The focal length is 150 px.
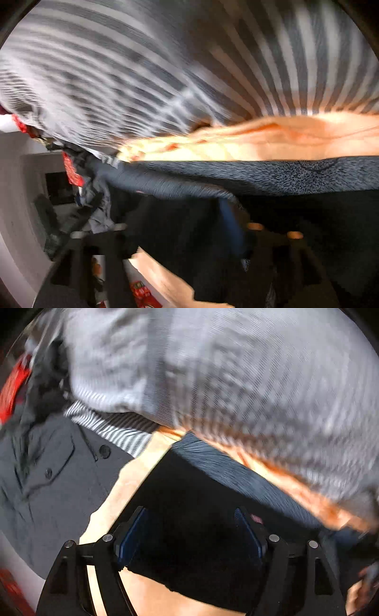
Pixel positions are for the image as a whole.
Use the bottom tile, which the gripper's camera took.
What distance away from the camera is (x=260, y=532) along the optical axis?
77 mm

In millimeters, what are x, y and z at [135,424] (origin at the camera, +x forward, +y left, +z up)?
(265, 107, 84)

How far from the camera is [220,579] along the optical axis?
0.15 metres

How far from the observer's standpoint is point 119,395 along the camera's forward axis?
0.667 ft

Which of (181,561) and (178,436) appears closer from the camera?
(181,561)

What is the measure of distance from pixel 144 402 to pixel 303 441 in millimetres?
246

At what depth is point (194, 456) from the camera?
21.5cm

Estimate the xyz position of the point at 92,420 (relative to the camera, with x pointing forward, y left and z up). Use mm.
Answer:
(258, 216, 103)

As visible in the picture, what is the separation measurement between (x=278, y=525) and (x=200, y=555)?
12.8cm

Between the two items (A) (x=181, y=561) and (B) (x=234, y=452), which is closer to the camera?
(A) (x=181, y=561)

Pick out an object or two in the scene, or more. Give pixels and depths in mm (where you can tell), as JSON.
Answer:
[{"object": "wooden table", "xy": [133, 479], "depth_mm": 210}, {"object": "striped grey-and-white garment", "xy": [236, 367]}]

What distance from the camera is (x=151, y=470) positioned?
207 millimetres

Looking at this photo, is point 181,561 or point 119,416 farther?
point 119,416

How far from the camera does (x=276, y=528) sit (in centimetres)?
18.1

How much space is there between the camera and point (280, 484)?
0.21m

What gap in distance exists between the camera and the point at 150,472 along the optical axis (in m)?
0.21

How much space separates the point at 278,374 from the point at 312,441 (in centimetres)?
10.3

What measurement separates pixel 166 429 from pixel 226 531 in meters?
0.19
